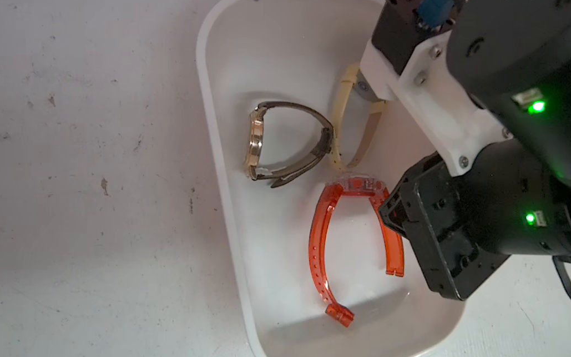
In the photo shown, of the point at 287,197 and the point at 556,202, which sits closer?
the point at 556,202

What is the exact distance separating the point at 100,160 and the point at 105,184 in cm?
1.6

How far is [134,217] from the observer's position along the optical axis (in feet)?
0.896

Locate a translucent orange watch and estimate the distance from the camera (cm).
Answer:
(317,246), 27.8 cm

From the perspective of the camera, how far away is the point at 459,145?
0.187 meters

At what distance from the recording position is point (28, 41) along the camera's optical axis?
0.932 feet

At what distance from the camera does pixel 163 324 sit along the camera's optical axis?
0.263 meters

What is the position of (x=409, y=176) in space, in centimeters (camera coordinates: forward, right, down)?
(19.4, 6.8, -0.1)

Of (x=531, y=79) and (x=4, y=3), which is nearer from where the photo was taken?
(x=531, y=79)

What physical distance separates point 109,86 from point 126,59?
23mm

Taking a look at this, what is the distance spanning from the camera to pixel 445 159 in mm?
188

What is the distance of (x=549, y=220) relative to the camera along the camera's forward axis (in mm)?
148

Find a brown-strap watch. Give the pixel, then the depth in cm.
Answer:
[287,144], 30.4 cm

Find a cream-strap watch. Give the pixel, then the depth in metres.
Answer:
[353,121], 0.321 metres

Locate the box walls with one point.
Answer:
(219, 167)

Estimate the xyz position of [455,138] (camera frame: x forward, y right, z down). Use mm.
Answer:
(189, 91, -20)

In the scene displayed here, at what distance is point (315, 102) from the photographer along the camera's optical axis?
316 mm

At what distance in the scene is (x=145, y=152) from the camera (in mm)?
283

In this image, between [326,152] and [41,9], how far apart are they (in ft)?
0.709

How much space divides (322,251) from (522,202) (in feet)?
0.492

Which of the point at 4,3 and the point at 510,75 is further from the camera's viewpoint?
the point at 4,3
